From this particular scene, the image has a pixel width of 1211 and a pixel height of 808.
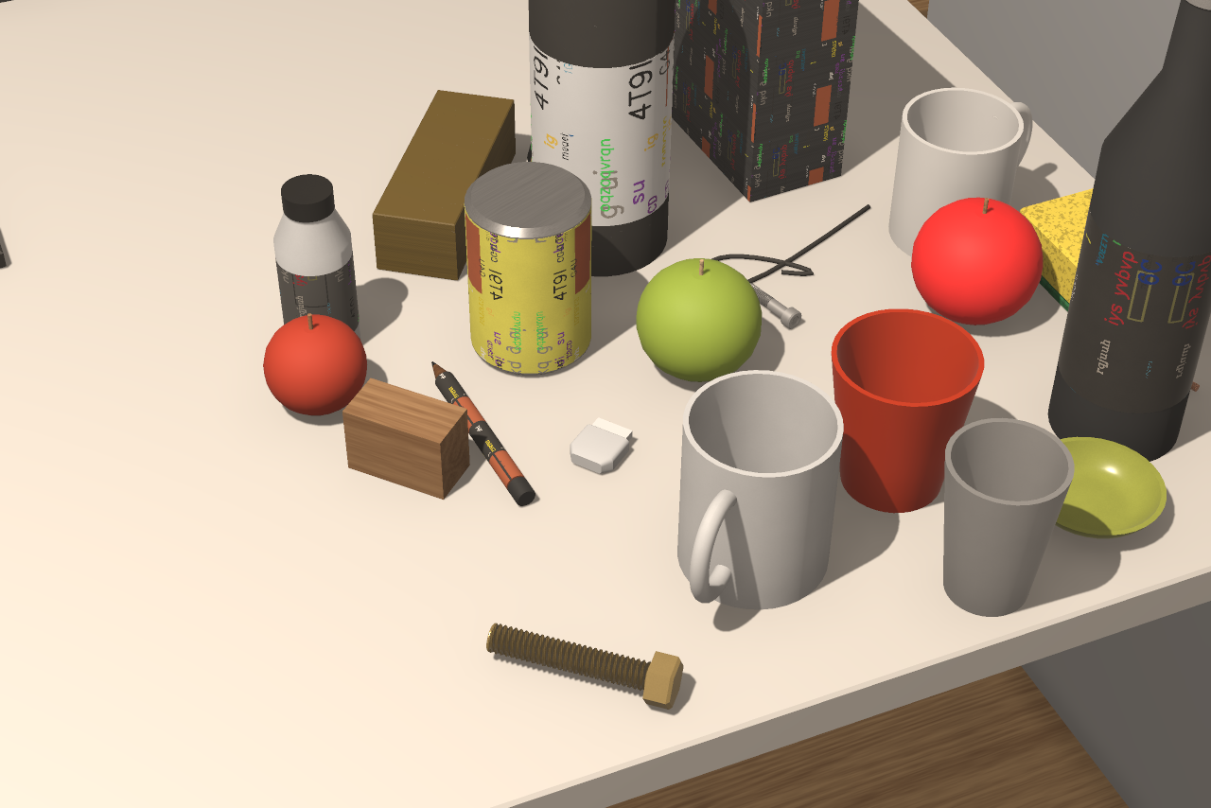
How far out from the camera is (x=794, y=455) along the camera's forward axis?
109.7 cm

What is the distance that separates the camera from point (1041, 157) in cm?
139.1

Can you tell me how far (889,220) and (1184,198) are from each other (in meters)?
0.309

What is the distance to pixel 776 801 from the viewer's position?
1981 mm

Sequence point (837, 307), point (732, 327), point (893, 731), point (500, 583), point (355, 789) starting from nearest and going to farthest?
point (355, 789) < point (500, 583) < point (732, 327) < point (837, 307) < point (893, 731)

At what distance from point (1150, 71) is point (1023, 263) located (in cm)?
50.0

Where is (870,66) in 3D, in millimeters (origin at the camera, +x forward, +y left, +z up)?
(1478, -195, 248)

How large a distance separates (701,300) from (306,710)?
33.3 cm

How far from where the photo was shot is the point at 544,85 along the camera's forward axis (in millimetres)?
1212

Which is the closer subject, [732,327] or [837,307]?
[732,327]

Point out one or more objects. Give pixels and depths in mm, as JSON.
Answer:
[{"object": "bowl", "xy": [1110, 490], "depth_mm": 1136}, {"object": "mug", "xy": [955, 171], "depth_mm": 1249}]

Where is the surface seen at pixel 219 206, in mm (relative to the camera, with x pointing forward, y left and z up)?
(1342, 258, 132)

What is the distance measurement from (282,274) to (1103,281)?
470 millimetres

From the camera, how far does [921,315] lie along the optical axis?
111.7cm

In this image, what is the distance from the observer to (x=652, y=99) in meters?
1.214

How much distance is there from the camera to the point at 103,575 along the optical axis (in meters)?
1.087

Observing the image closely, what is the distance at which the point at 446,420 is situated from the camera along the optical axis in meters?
1.118

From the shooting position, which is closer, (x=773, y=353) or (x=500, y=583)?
(x=500, y=583)
